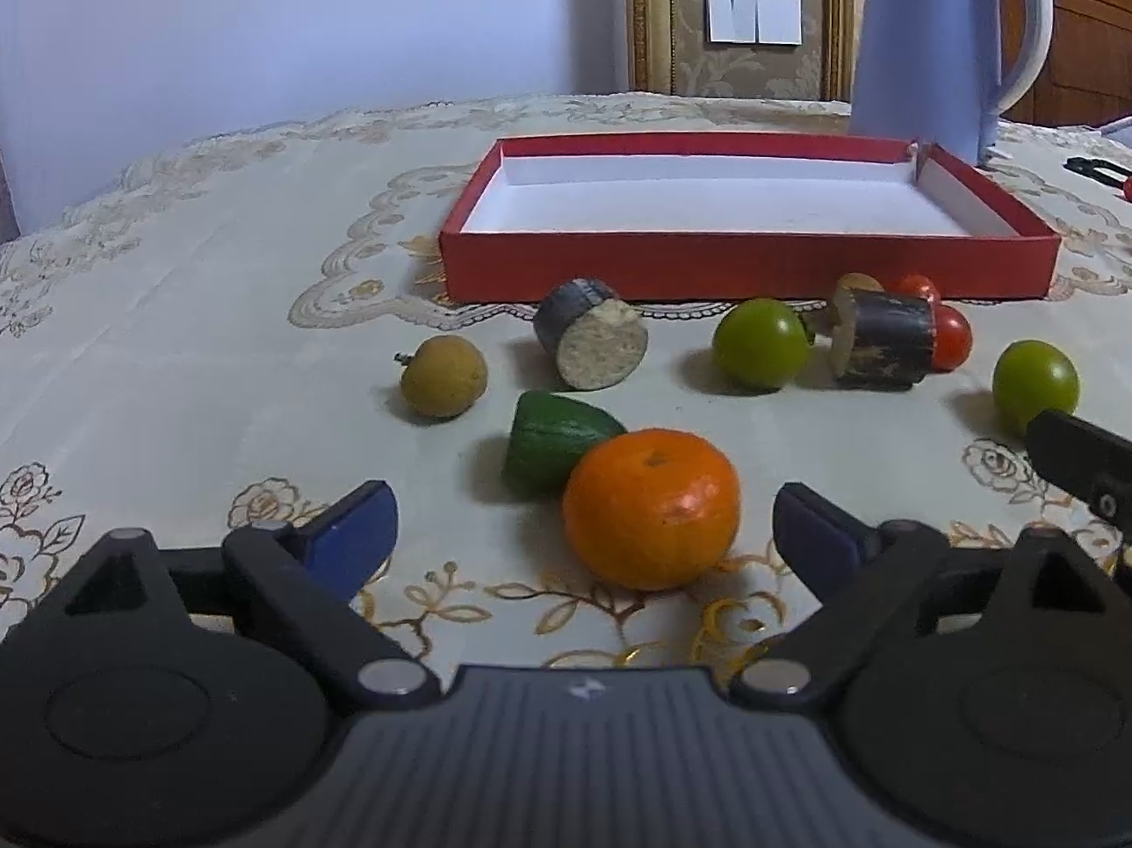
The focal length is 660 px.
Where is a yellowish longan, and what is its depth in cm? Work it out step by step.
Location: (443, 377)
Endpoints: (410, 411), (475, 346)
Apparent size = √((475 - 410)² + (411 - 346)²) = 92 px
True size ≈ 3.1 cm
Distance = focal length · true size / apparent size = 660 · 3.1 / 92 = 22.2 cm
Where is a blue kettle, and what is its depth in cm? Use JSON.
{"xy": [938, 39], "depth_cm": 47.2}
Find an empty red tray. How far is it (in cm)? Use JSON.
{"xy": [745, 269], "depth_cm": 28.2}
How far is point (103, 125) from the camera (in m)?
0.900
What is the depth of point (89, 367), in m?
0.257
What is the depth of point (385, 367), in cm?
25.3
